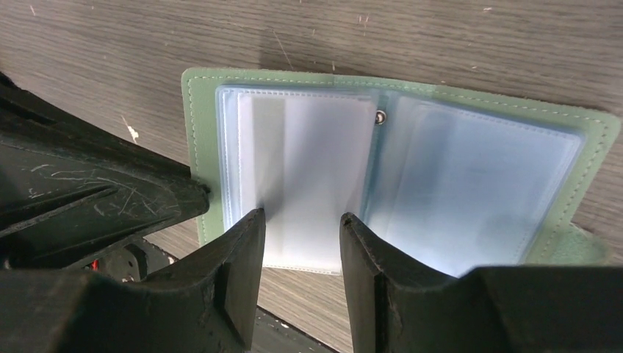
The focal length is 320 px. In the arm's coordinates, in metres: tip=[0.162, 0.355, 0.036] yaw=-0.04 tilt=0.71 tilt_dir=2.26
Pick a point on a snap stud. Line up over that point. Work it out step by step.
Snap stud: at (379, 117)
Going straight down, the gripper lands at: (301, 219)
Error right in the picture ≈ 0.030 m
Error up in the picture ≈ 0.048 m
Picture right, in the arm's axes = (cos(yaw), sin(yaw)) = (cos(-0.04), sin(-0.04)) = (0.999, -0.040)
Picture up, in the arm's axes = (-sin(yaw), cos(yaw)) = (0.040, 0.999)
Move = error right × picture right + error up × picture up = 0.030 × (0.999, -0.040) + 0.048 × (0.040, 0.999) = (0.032, 0.047) m
New position = tip + move = (0.162, 0.355) + (0.032, 0.047) = (0.194, 0.402) m
Length of the move = √(0.032² + 0.047²) = 0.057 m
Lined up before the move (within 0.02 m)? 0.057 ≥ 0.02, so no
